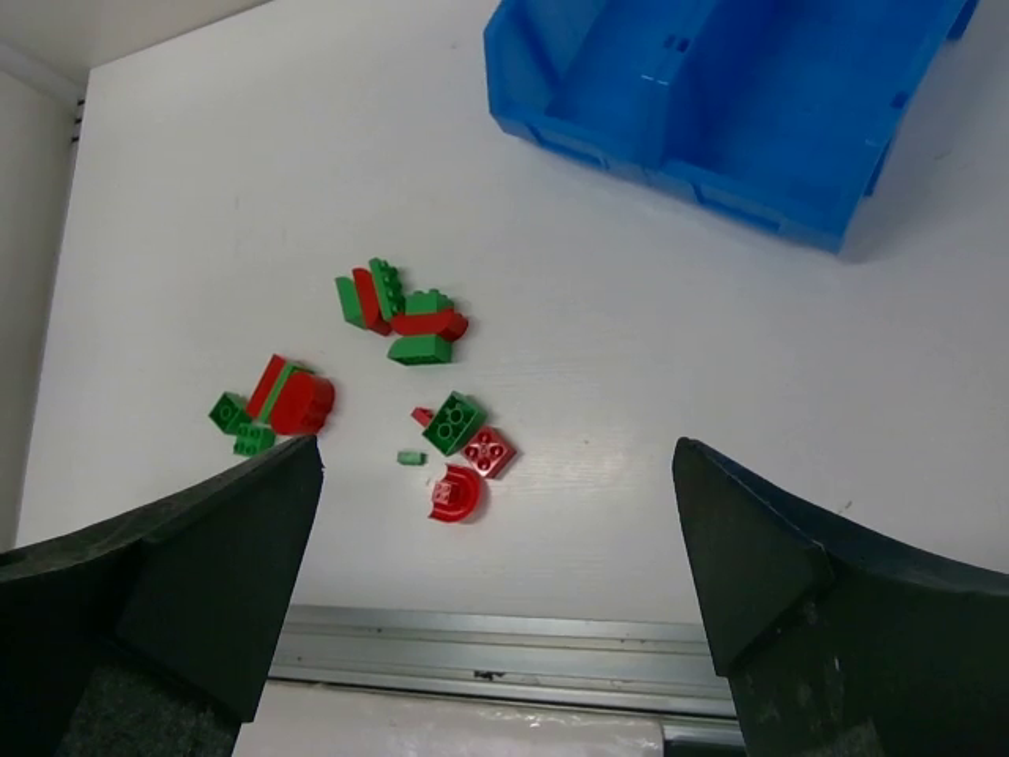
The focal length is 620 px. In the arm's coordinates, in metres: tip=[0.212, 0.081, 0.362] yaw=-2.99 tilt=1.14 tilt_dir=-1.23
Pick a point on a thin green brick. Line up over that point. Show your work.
Thin green brick: at (412, 350)
Going straight down, the gripper lands at: (689, 497)
Error right in the picture ~ -0.223 m
Error up in the picture ~ 0.127 m
Picture right, in the arm's axes = (cos(yaw), sin(yaw)) = (cos(-2.99), sin(-2.99)) = (-0.989, -0.151)
Picture up, in the arm's axes = (-sin(yaw), cos(yaw)) = (0.151, -0.989)
Move = error right * picture right + error up * picture up = -0.223 * (-0.989, -0.151) + 0.127 * (0.151, -0.989) = (0.240, -0.092) m
Target = tip + move = (0.212, 0.081) + (0.240, -0.092) = (0.452, -0.011) m
Length of the move = sqrt(0.240**2 + (-0.092)**2) = 0.257 m
Lined up before the move (within 0.02 m)? 0.257 >= 0.02, so no
